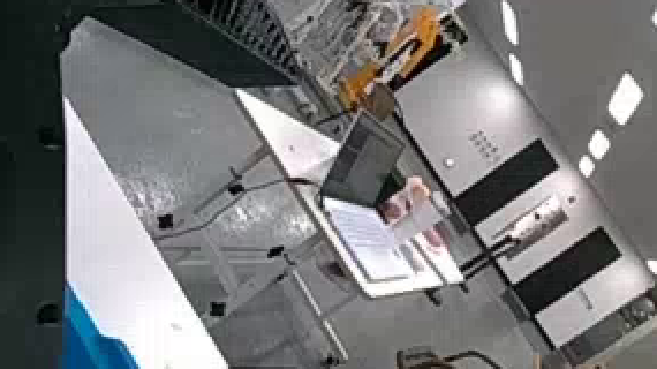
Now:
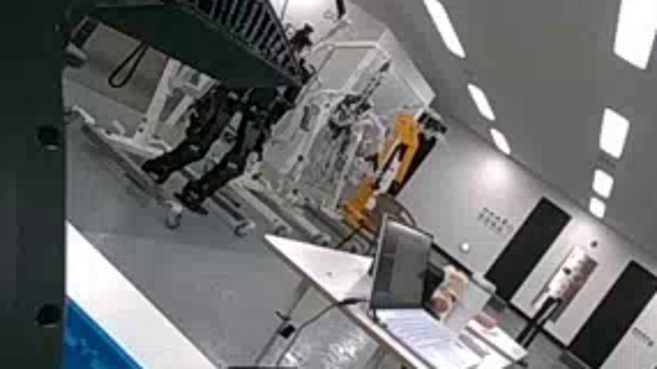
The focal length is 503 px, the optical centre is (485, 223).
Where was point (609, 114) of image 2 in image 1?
[627, 80]
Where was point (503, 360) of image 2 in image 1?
[436, 280]
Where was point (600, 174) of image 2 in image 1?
[599, 135]
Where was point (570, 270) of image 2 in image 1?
[540, 217]
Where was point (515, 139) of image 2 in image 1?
[530, 72]
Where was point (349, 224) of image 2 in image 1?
[340, 103]
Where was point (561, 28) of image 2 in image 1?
out of view
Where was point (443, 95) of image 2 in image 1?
[474, 3]
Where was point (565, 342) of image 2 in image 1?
[513, 281]
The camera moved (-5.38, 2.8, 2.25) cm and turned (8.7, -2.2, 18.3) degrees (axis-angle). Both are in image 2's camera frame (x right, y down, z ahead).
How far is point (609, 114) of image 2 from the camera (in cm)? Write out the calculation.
In image 1: (627, 80)
Lens distortion: small
With the camera's turn undone = (627, 80) rotated by (-8.7, 2.2, -18.3) degrees = (603, 119)
Shift in x = 603 - 609 = -6 px, too small to triangulate
Estimated depth ≈ 491.1 cm
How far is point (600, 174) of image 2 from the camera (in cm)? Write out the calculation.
In image 1: (599, 135)
Lens distortion: small
With the camera's turn undone = (599, 135) rotated by (-8.7, 2.2, -18.3) degrees = (596, 177)
Shift in x = 596 - 600 = -4 px, too small to triangulate
Estimated depth ≈ 689.6 cm
